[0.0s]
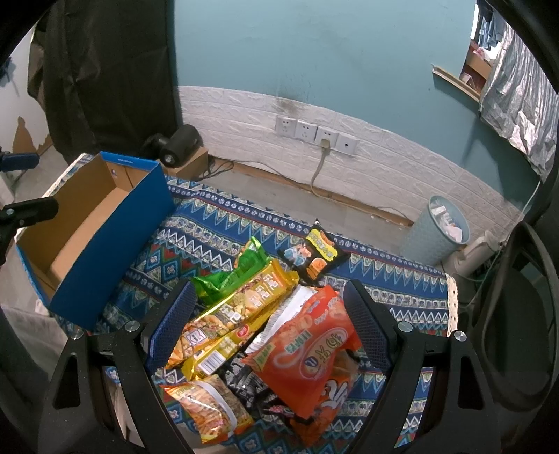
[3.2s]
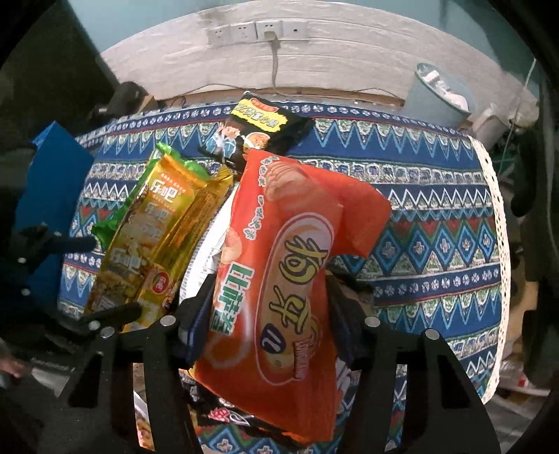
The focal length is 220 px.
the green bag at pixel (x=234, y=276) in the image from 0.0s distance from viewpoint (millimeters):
289
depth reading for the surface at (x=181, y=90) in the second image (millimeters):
753
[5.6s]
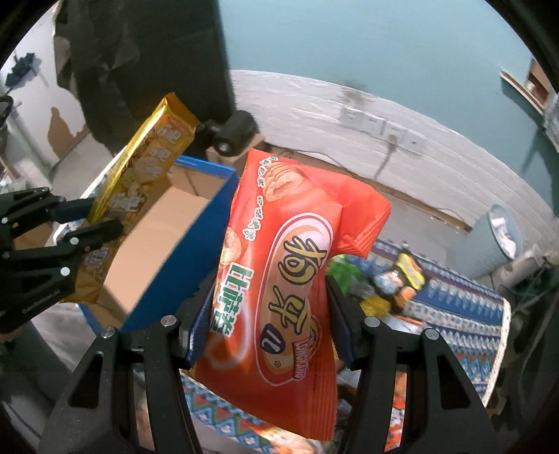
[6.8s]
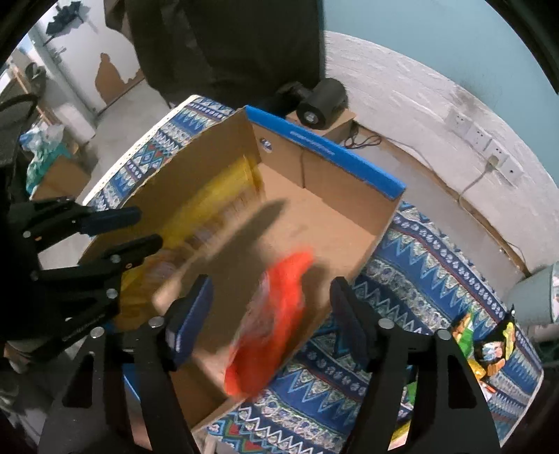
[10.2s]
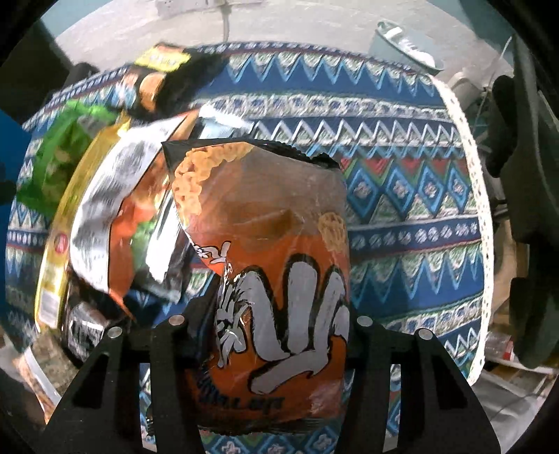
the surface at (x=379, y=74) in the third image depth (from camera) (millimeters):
504
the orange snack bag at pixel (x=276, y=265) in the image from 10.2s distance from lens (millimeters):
74
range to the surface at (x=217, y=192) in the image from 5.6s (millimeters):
286
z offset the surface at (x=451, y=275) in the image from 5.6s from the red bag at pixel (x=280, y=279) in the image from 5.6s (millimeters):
199
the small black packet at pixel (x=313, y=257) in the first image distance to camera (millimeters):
330
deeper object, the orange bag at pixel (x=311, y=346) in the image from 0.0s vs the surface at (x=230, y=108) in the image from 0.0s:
surface at (x=230, y=108) in the image from 0.0s
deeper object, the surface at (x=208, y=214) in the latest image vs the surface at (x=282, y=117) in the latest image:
surface at (x=282, y=117) in the latest image
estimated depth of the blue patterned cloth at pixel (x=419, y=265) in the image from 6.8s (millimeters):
224
